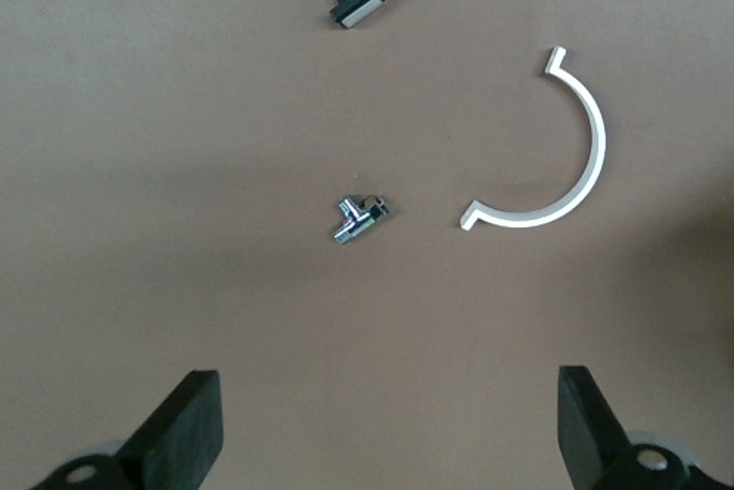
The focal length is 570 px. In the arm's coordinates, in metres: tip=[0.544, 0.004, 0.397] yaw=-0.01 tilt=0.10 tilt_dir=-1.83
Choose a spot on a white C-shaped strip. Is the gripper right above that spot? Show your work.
White C-shaped strip: pixel (560, 208)
Spot straight below the gripper: (428, 153)
Error right in the image: about 0.127 m
Error up in the image: about -0.054 m
Image right, in the arm's axes = (cos(yaw), sin(yaw)) = (cos(-0.01), sin(-0.01)) = (1.000, -0.010)
Image up, in the arm's axes = (-sin(yaw), cos(yaw)) = (0.010, 1.000)
Move = error right * image right + error up * image up = 0.127 * (1.000, -0.010) + (-0.054) * (0.010, 1.000) = (0.126, -0.055) m
Goal = tip + move = (0.544, 0.004) + (0.126, -0.055) = (0.670, -0.051) m
Length of the move = sqrt(0.126^2 + (-0.055)^2) = 0.137 m
Lined up (within 0.02 m)? 0.137 >= 0.02, so no
